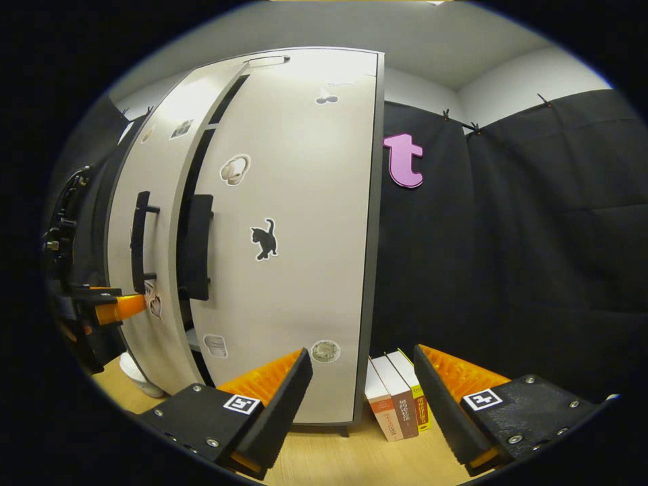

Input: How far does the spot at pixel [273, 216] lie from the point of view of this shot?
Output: 26.9 cm
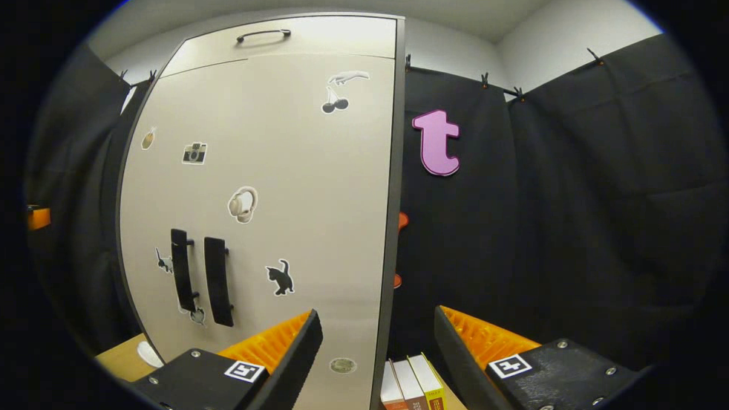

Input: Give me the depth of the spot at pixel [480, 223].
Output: 73.4 cm
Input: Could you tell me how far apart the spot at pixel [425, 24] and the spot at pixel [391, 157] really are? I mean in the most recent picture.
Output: 171.7 cm
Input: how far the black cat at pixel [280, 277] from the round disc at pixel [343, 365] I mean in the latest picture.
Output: 19.6 cm
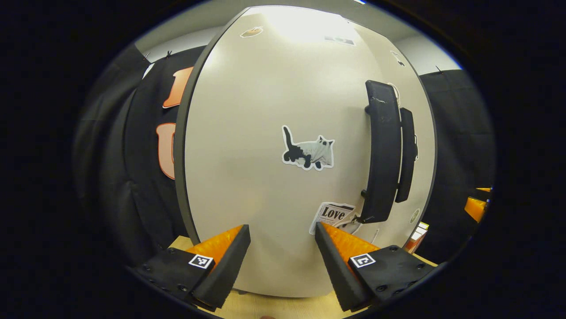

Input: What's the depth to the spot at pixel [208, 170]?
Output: 15.2 cm
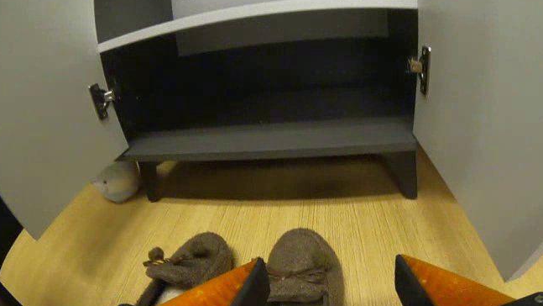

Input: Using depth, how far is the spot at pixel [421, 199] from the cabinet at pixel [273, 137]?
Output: 25.6 cm
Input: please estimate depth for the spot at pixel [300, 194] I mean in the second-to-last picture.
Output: 15.2 cm
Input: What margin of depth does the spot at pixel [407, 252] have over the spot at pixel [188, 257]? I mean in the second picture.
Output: 45.9 cm
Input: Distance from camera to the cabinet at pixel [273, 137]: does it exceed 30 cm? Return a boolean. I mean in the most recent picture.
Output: True
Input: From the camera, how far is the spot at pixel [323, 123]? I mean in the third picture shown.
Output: 14.4 cm
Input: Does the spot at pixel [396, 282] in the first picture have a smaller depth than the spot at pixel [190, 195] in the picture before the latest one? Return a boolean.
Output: False
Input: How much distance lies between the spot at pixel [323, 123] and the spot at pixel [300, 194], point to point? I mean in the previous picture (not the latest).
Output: 9.2 cm
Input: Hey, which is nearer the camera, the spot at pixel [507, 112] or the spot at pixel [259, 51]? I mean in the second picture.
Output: The spot at pixel [259, 51]
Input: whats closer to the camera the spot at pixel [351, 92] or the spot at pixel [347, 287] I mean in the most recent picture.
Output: The spot at pixel [347, 287]
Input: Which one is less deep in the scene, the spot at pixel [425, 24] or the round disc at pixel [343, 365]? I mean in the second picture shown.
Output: The round disc at pixel [343, 365]
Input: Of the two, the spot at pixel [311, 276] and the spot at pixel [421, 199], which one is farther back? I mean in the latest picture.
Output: The spot at pixel [421, 199]
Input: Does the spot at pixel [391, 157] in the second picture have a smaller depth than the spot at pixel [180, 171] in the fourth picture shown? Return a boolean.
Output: True
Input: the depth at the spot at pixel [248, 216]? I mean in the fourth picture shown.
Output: 41.1 cm
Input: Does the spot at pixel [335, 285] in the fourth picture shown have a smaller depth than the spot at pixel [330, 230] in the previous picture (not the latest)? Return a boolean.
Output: False
